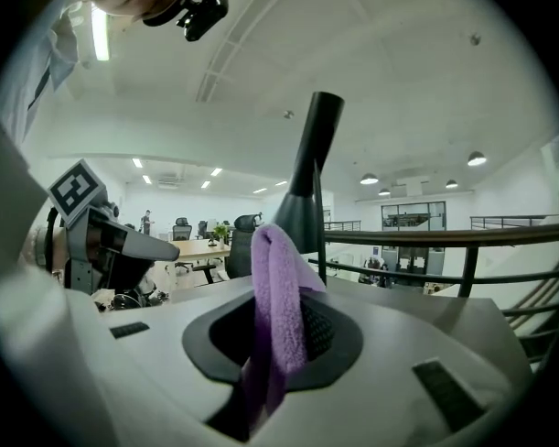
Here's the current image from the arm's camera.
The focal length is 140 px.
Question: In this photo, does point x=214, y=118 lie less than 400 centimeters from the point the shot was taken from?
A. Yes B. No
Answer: A

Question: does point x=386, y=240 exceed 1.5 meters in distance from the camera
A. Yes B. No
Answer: B

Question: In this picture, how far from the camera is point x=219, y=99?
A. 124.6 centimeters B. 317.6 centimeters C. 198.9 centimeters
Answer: C

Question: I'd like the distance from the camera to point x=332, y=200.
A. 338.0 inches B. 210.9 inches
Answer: B

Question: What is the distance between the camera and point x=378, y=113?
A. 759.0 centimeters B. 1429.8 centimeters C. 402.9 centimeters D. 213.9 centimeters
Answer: D

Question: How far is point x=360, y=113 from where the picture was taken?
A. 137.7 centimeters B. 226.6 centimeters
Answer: B

